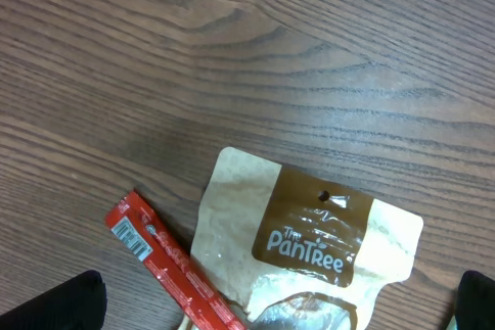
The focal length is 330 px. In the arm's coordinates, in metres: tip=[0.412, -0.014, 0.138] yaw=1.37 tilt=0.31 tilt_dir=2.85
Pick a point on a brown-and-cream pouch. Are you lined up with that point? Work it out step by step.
Brown-and-cream pouch: pixel (302, 244)
Where the gripper would land: (268, 195)
Offset right in the picture ≈ 0.023 m
Offset up in the picture ≈ -0.032 m
Picture right, in the arm's axes = (cos(yaw), sin(yaw)) = (cos(1.37), sin(1.37)) = (0.199, 0.980)
Picture up, in the arm's axes = (-sin(yaw), cos(yaw)) = (-0.980, 0.199)
Move = offset right × picture right + offset up × picture up = 0.023 × (0.199, 0.980) + (-0.032) × (-0.980, 0.199) = (0.036, 0.016) m
Goal = tip + move = (0.412, -0.014) + (0.036, 0.016) = (0.448, 0.002) m
Distance to move = √(0.036² + 0.016²) = 0.039 m
Lined up (within 0.02 m)? 0.039 ≥ 0.02, so no
